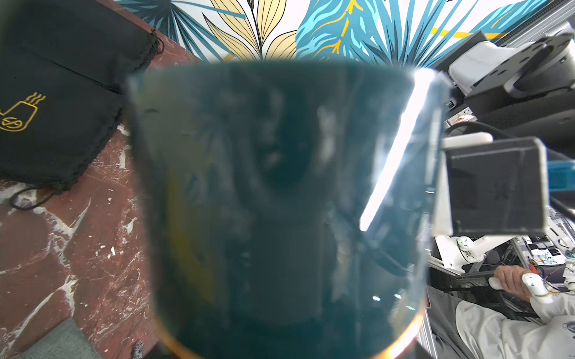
### What depth would a depth sensor at the camera report for pixel (58, 149) in m?
0.302

### What's the depth of pixel (494, 143) in this frame in m?
0.067

### I'm trying to tell which is farther from the camera, pixel (103, 159) or pixel (446, 47).
pixel (446, 47)

### How far off is pixel (425, 10) from whoever took this picture in m?
0.495

### Which is closer to where the photo was taken from, pixel (143, 255) or pixel (174, 52)?
pixel (143, 255)

